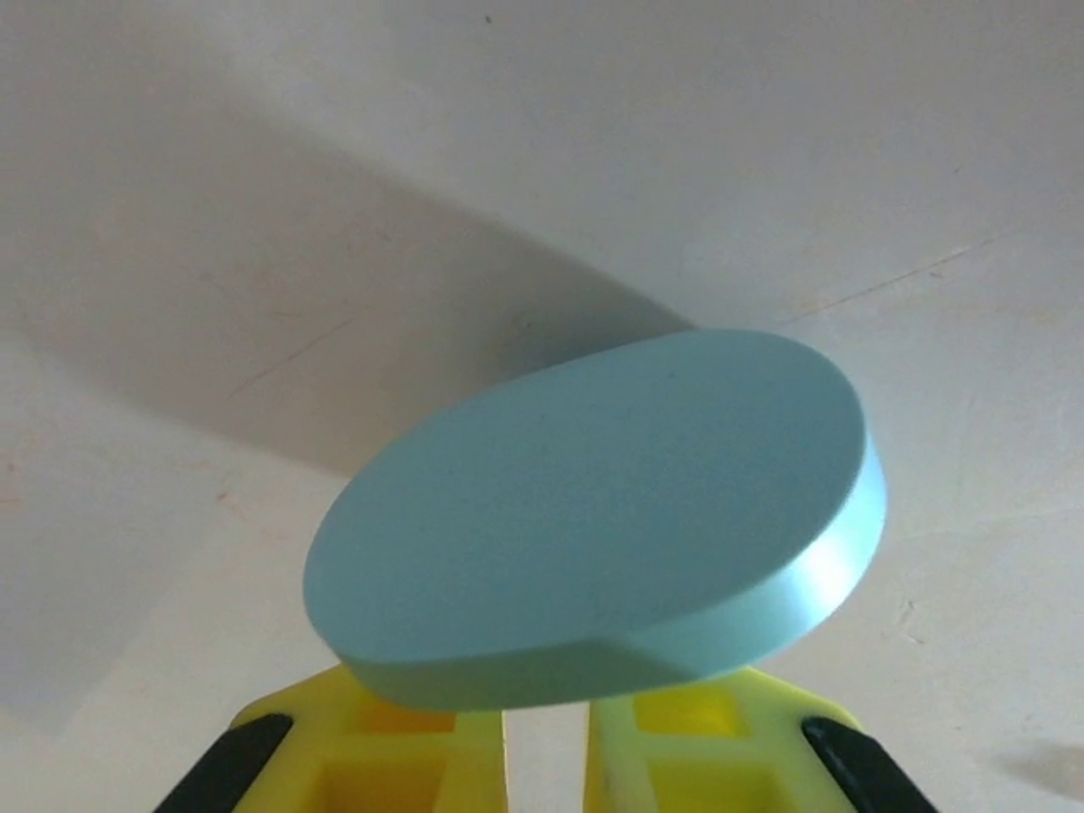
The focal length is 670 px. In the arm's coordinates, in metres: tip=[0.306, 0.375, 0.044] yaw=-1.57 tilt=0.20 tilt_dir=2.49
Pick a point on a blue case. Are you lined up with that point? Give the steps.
Blue case: pixel (593, 510)
Spot straight below the gripper: (567, 507)
Gap right in the picture ≈ 0.006 m
Gap up in the picture ≈ 0.041 m
Picture right, in the arm's axes = (cos(yaw), sin(yaw)) = (cos(-1.57), sin(-1.57)) = (0.001, -1.000)
Picture up, in the arm's axes = (-sin(yaw), cos(yaw)) = (1.000, 0.001)
Move = gap right × picture right + gap up × picture up = 0.006 × (0.001, -1.000) + 0.041 × (1.000, 0.001) = (0.041, -0.006) m
New position = tip + move = (0.306, 0.375) + (0.041, -0.006) = (0.347, 0.369) m
Length of the move = √(0.041² + (-0.006)²) = 0.041 m
Lined up (within 0.02 m)? 0.041 ≥ 0.02, so no
